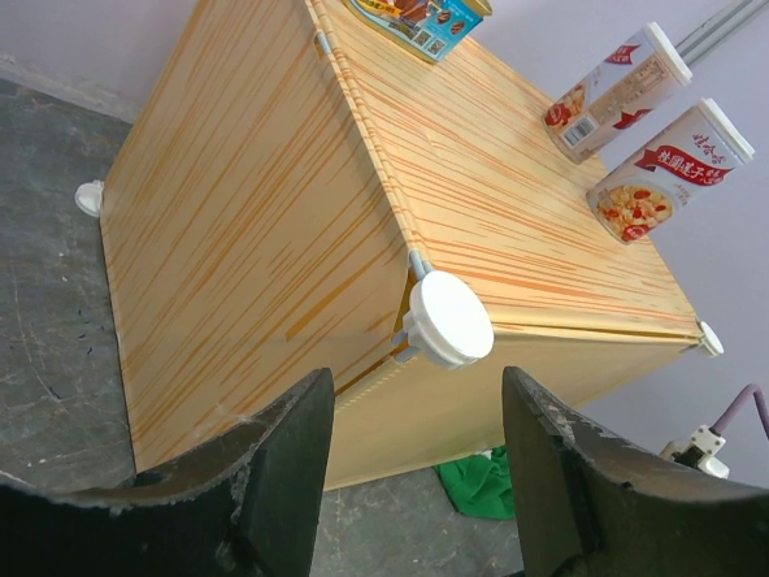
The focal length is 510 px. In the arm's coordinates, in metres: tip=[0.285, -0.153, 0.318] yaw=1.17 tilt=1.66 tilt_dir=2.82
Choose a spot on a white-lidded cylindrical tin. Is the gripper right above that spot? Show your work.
White-lidded cylindrical tin: at (699, 148)
Where the gripper would land: (399, 388)
Error right in the image ~ 0.213 m
Error up in the image ~ 0.284 m
Image right, in the arm's axes = (cos(yaw), sin(yaw)) = (cos(1.17), sin(1.17)) = (0.390, 0.921)
Image up, in the arm's axes = (-sin(yaw), cos(yaw)) = (-0.921, 0.390)
Move = error right * image right + error up * image up = 0.213 * (0.390, 0.921) + 0.284 * (-0.921, 0.390) = (-0.178, 0.307) m
Goal = tip + move = (0.285, -0.153) + (-0.178, 0.307) = (0.107, 0.154) m
Distance to move = sqrt((-0.178)**2 + 0.307**2) = 0.355 m
Lined up (within 0.02 m)? 0.355 >= 0.02, so no
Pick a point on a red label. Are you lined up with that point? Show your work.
Red label: at (668, 156)
Where the gripper would land: (399, 388)
Error right in the image ~ 0.206 m
Error up in the image ~ 0.293 m
Image right, in the arm's axes = (cos(yaw), sin(yaw)) = (cos(1.17), sin(1.17)) = (0.390, 0.921)
Image up, in the arm's axes = (-sin(yaw), cos(yaw)) = (-0.921, 0.390)
Move = error right * image right + error up * image up = 0.206 * (0.390, 0.921) + 0.293 * (-0.921, 0.390) = (-0.190, 0.304) m
Goal = tip + move = (0.285, -0.153) + (-0.190, 0.304) = (0.095, 0.151) m
Distance to move = sqrt((-0.190)**2 + 0.304**2) = 0.358 m
Lined up (within 0.02 m)? 0.358 >= 0.02, so no
